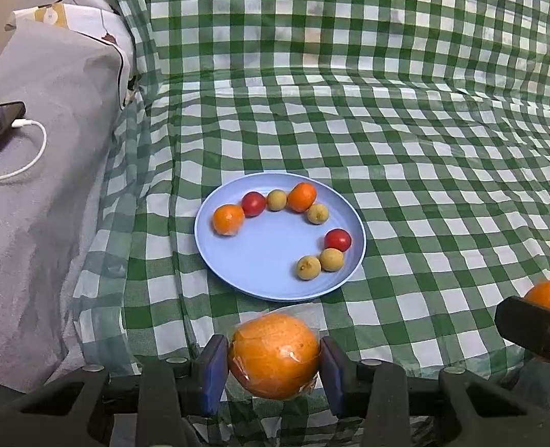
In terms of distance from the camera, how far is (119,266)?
1.241 ft

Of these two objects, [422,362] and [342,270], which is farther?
[342,270]

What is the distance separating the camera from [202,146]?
1.763 feet

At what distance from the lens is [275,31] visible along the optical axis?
69.0 cm

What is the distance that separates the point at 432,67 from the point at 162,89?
583mm

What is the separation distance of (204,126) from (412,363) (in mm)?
452

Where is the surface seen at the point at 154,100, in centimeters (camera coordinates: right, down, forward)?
(-21.7, -22.6, 64.7)

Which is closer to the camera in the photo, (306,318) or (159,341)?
(159,341)

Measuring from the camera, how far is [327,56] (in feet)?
2.425

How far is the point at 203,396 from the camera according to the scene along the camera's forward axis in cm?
9.3

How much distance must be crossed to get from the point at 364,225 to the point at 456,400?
1.256 feet

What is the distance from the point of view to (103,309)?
12.34 inches

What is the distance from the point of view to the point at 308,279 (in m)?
0.406

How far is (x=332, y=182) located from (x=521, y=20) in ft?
2.291

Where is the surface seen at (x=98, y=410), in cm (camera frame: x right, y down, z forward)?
(-4.0, 4.2, 7.3)

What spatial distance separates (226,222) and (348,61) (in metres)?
0.515

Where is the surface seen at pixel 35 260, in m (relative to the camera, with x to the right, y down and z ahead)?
(-0.216, 0.030, 0.295)

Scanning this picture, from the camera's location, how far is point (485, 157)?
2.030 ft

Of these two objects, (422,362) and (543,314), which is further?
(422,362)

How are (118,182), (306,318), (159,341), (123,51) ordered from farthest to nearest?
(123,51) → (118,182) → (306,318) → (159,341)

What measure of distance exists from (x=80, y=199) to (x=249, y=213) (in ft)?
0.686

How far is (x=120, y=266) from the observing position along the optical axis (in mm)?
378

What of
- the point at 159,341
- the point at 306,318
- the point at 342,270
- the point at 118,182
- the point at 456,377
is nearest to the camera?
the point at 456,377
